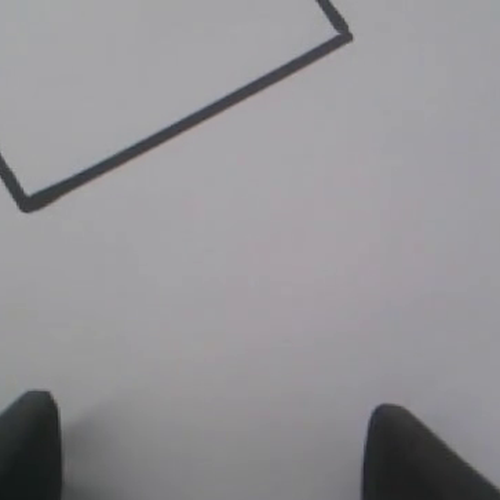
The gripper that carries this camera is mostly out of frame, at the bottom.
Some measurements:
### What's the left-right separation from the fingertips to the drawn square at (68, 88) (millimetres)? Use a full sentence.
To be in line with the drawn square at (68, 88), the fingertips should slide 36 millimetres to the left.

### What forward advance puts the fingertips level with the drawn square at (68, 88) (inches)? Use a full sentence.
For the fingertips to be even with the drawn square at (68, 88), the arm must advance 2.7 inches.

